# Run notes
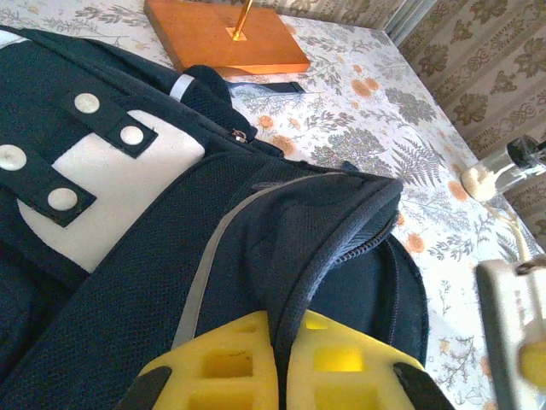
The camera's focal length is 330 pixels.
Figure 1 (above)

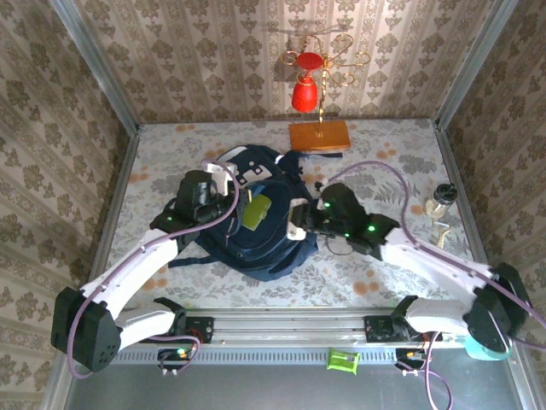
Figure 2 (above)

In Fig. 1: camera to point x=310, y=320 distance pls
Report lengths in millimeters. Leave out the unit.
83

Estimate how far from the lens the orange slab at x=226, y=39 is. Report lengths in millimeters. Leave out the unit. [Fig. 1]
446

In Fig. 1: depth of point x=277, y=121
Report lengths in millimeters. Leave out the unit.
438

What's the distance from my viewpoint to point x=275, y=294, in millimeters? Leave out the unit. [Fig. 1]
79

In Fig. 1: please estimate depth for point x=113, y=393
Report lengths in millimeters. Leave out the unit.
145

